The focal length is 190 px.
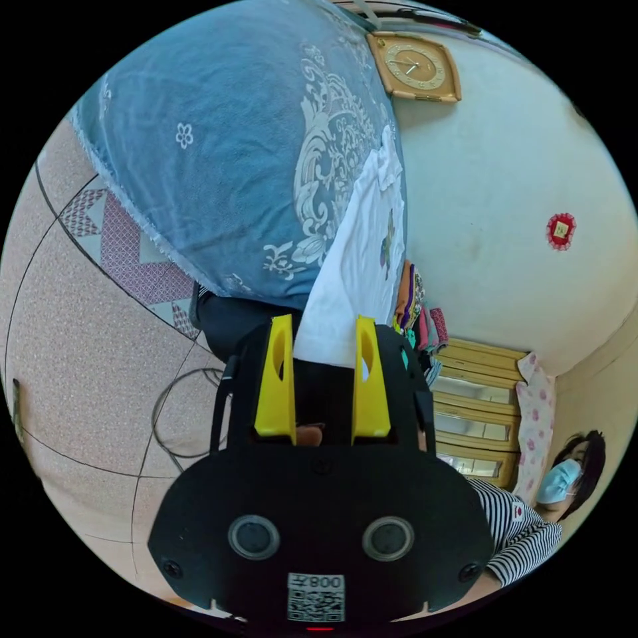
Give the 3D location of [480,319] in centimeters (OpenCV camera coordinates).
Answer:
(133.9, -4.2, 122.9)

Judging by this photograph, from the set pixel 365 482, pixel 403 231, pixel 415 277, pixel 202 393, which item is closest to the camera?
pixel 365 482

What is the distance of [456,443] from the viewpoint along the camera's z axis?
1.12 metres

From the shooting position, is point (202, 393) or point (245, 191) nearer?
point (245, 191)

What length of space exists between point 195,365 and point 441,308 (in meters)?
1.64

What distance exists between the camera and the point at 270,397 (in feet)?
0.23

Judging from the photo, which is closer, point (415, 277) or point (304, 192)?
point (304, 192)

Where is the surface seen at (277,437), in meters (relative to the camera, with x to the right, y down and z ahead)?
(-0.016, 0.042, 0.061)

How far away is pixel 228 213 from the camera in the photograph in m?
0.12

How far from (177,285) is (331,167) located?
0.50 metres

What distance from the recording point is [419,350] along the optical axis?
1.22 metres

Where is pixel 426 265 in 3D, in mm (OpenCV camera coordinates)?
(694, -392, 1085)

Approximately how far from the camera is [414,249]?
1.02 m

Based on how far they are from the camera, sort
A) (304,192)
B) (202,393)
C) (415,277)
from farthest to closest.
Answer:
(415,277) > (202,393) > (304,192)

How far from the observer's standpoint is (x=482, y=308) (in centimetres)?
112.3

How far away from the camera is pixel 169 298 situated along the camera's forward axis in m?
0.41

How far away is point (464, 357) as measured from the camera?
1415mm

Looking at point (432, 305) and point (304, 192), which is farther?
point (432, 305)

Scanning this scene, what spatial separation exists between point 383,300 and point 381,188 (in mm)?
310

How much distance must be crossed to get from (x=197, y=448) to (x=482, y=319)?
2.03 meters

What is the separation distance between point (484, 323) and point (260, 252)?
1825 mm

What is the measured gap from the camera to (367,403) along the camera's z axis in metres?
0.07

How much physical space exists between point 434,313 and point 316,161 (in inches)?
57.44
